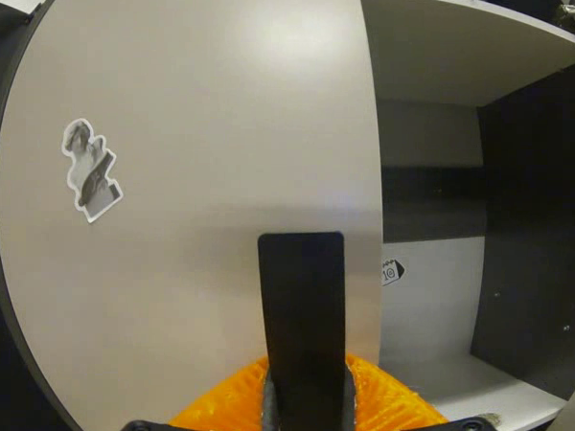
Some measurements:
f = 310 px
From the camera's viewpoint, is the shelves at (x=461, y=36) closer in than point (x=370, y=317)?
No.
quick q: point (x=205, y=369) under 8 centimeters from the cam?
No.
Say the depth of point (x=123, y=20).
The depth is 15.1 centimeters.
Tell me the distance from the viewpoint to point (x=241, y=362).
Depth: 16.0 centimeters.
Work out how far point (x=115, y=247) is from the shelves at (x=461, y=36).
Straight line: 33.8 centimeters.
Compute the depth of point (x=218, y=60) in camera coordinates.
The depth is 15.3 centimeters.
